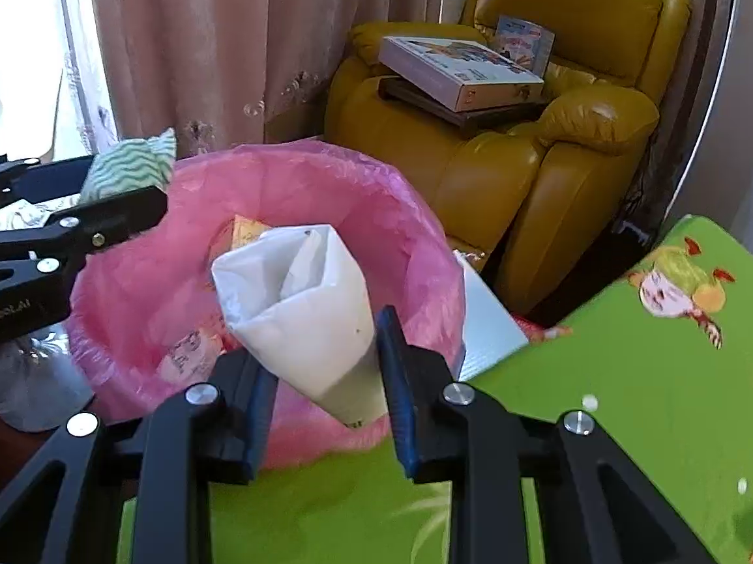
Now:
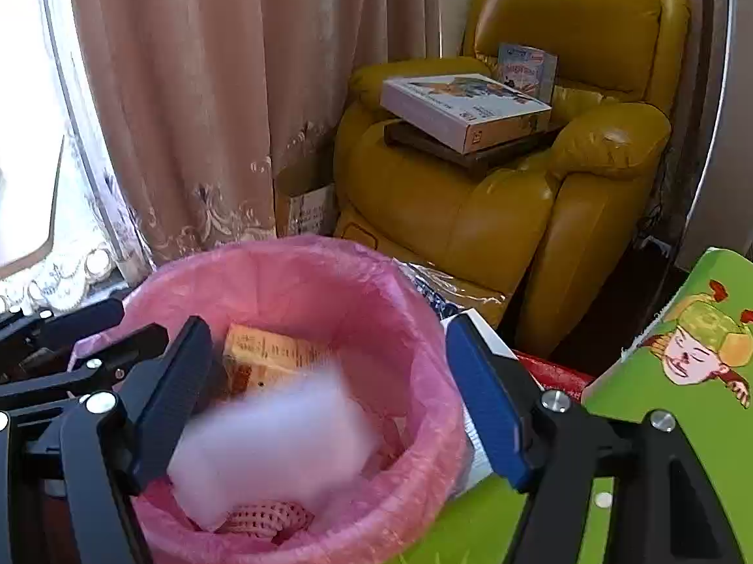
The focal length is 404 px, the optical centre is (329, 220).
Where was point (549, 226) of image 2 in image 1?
[533, 189]
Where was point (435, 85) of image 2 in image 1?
[433, 46]
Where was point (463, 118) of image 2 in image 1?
[458, 78]
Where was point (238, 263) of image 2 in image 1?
[247, 164]
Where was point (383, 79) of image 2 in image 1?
[382, 35]
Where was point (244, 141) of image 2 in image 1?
[240, 83]
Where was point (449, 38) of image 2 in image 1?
[450, 8]
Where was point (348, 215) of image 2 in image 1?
hidden
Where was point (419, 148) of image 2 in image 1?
[412, 103]
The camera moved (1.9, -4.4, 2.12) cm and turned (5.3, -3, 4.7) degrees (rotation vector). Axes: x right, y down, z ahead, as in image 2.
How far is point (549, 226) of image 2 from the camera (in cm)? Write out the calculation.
In image 1: (533, 189)
Lens distortion: too large to triangulate
Depth by eye ≈ 73.6 cm
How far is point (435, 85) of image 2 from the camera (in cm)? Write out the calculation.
In image 1: (433, 46)
Lens distortion: too large to triangulate
Depth by eye ≈ 99.2 cm
